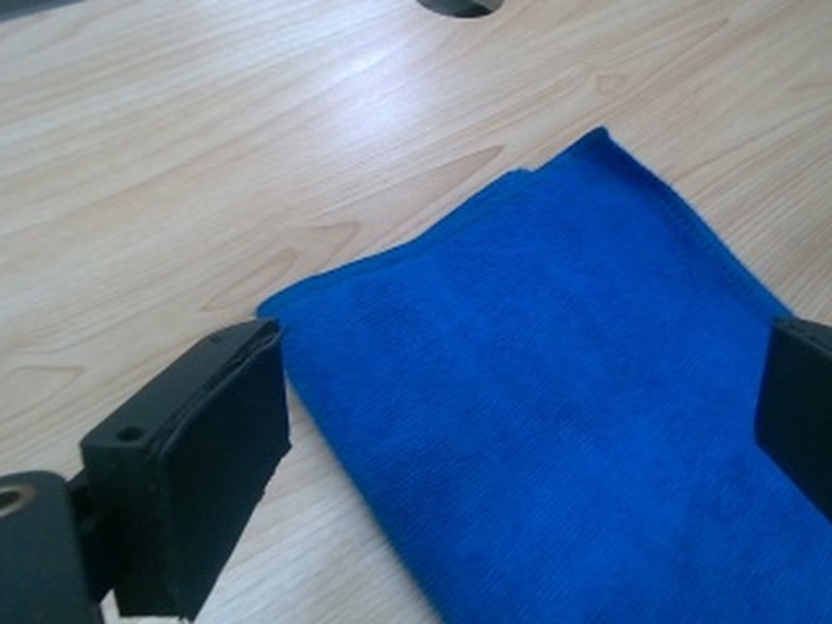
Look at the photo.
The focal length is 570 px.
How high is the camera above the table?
The lens's height over the table is 16.2 centimetres.
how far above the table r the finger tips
The fingertips are 6.3 centimetres off the table.
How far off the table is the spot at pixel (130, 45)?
The spot at pixel (130, 45) is 0.0 centimetres above the table.
